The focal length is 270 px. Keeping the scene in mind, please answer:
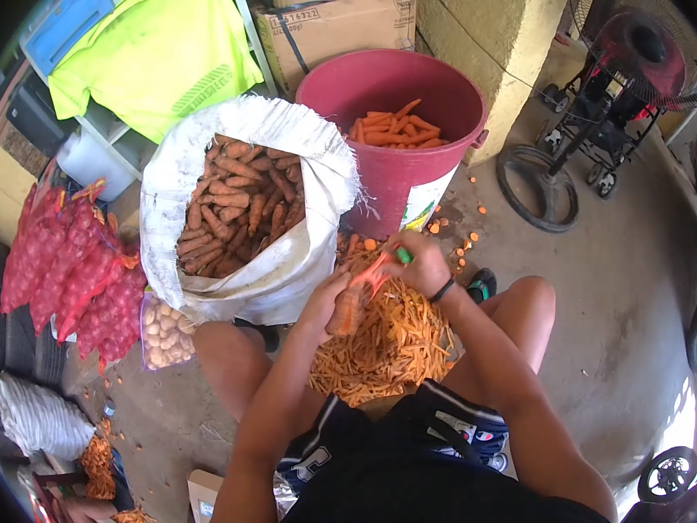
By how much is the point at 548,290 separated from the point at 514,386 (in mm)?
195

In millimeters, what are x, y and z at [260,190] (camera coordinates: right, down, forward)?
(-238, -194, 686)

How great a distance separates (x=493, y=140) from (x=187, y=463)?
6.265 ft

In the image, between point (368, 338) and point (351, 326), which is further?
point (368, 338)

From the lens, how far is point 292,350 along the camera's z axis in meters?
0.38

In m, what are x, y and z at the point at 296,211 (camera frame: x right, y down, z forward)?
(-0.121, -0.116, 0.608)

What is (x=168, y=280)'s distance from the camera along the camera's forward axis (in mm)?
474

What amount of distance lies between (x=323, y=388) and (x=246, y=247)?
51.9cm

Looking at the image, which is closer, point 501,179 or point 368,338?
point 368,338

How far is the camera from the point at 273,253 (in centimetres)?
51.4

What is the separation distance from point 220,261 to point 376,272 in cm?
42.1

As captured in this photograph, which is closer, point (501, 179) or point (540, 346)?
point (540, 346)

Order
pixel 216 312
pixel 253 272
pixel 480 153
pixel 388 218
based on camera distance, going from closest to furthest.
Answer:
pixel 253 272 < pixel 216 312 < pixel 388 218 < pixel 480 153

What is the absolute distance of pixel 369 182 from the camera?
23.33 inches

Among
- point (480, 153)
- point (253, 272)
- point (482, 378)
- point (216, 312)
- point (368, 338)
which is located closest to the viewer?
point (482, 378)

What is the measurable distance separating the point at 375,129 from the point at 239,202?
1.655 feet

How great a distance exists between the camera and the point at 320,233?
0.50m

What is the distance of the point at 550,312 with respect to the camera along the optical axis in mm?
372

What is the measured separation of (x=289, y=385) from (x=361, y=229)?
1.986 ft

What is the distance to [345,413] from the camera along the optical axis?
0.48 meters

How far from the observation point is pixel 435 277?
407mm

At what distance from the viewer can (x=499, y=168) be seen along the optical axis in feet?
3.40

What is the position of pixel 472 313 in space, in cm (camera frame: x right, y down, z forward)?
(19.1, 7.9, 37.8)
